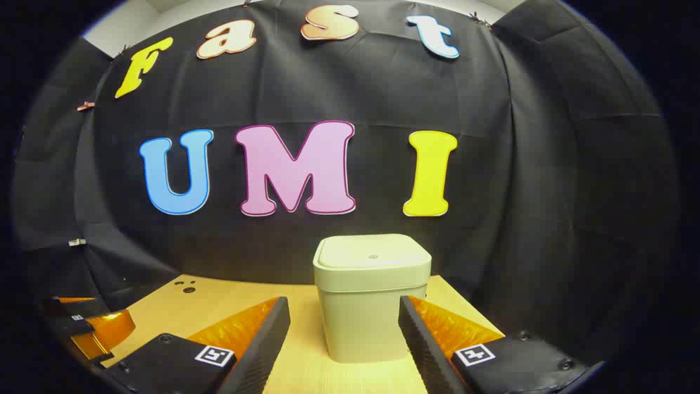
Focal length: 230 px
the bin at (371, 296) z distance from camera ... 33 centimeters.
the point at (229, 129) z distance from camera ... 59 centimeters.
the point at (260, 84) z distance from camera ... 58 centimeters.
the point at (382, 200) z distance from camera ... 69 centimeters.
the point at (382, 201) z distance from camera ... 69 centimeters.
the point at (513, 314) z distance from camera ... 58 centimeters.
